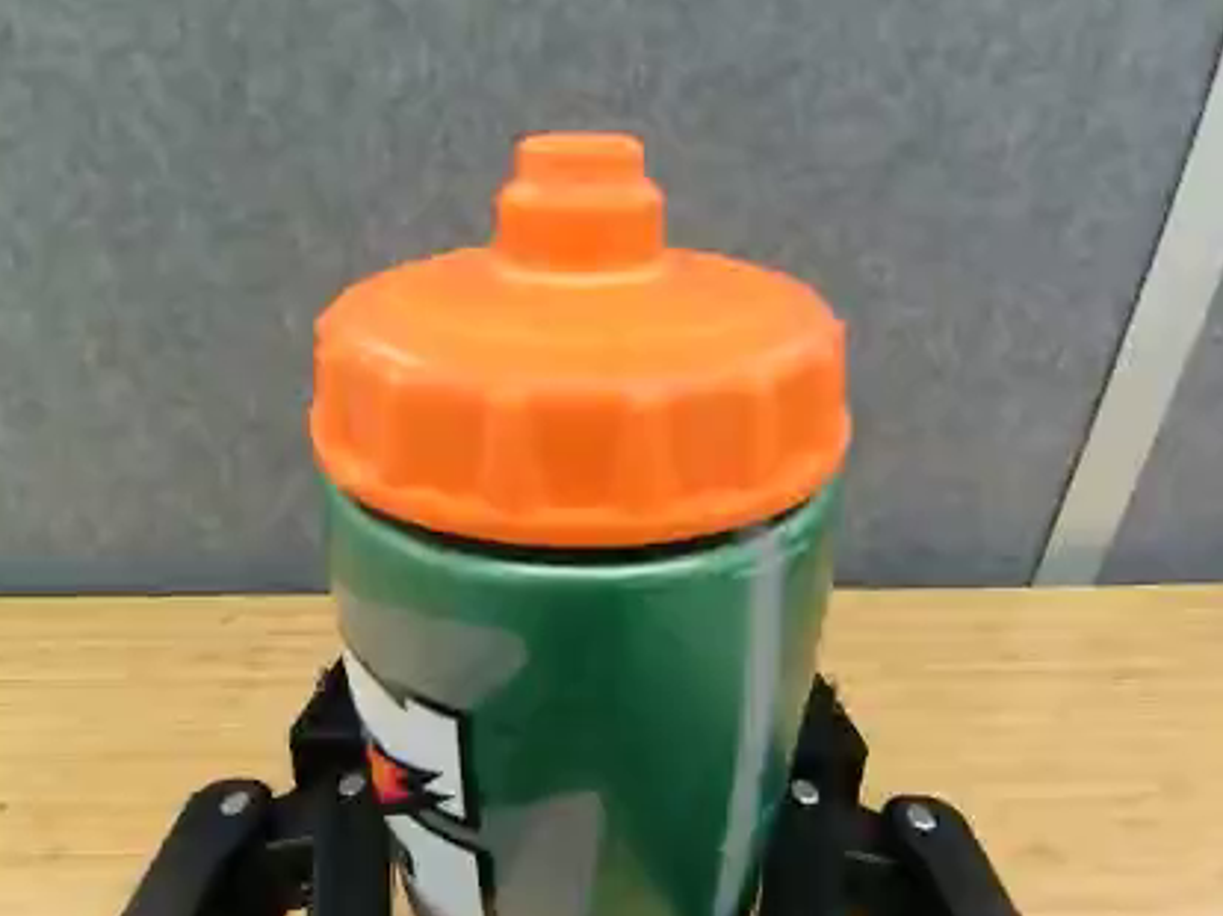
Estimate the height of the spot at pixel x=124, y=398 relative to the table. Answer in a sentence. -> Its height is 0.123 metres.
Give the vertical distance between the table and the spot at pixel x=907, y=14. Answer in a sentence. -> Its height is 0.302 metres.
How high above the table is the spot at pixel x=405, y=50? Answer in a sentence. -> Its height is 0.289 metres.
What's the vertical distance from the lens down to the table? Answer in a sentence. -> It's 0.274 metres up.
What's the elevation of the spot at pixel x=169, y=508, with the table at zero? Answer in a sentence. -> Its height is 0.049 metres.
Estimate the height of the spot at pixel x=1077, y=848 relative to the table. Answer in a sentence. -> Its height is 0.000 metres.
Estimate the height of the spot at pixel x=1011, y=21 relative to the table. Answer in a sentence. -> It's 0.300 metres up.
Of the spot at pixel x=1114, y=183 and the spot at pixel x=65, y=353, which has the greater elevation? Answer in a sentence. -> The spot at pixel x=1114, y=183 is higher.
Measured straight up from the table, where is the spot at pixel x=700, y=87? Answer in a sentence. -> Its height is 0.273 metres.
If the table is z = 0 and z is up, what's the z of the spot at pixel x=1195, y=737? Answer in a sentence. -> Its height is 0.000 metres.
